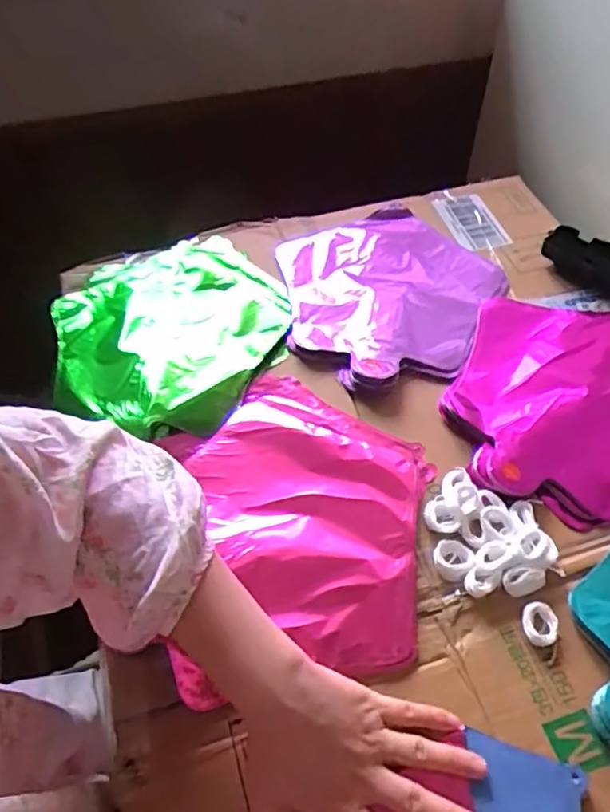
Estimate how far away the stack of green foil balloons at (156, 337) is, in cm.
60.4
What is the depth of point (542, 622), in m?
0.419
